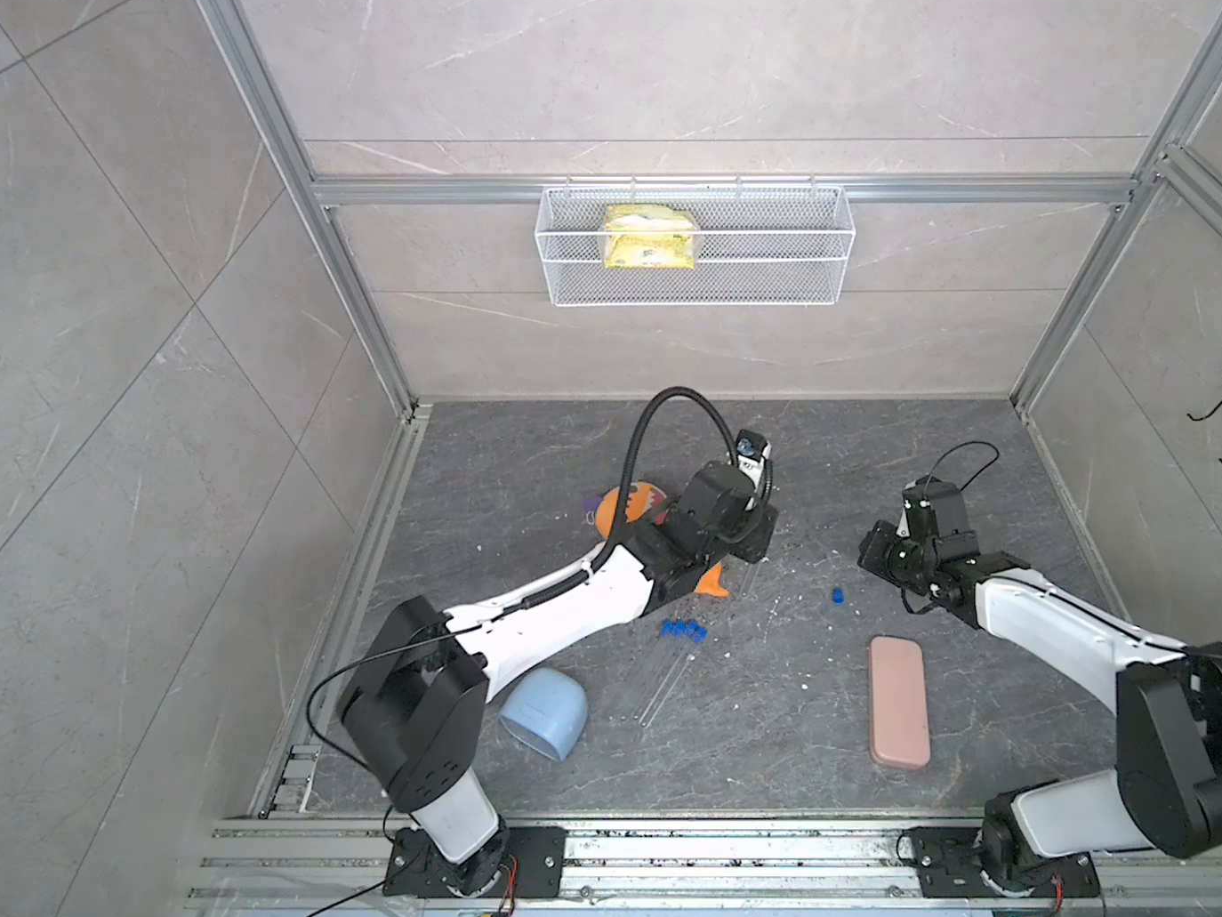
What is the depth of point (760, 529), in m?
0.744
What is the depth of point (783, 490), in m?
1.101
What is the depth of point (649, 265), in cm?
87.6
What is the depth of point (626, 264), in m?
0.879
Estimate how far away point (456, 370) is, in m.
1.222
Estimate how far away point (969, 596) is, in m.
0.644
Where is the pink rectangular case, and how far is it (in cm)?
(896, 675), 87.1 cm
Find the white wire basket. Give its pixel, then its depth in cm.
(801, 253), 90.3 cm
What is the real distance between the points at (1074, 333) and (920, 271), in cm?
30.7
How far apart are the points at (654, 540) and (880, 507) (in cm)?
58.2
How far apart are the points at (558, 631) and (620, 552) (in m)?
0.104
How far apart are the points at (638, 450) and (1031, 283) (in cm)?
82.0
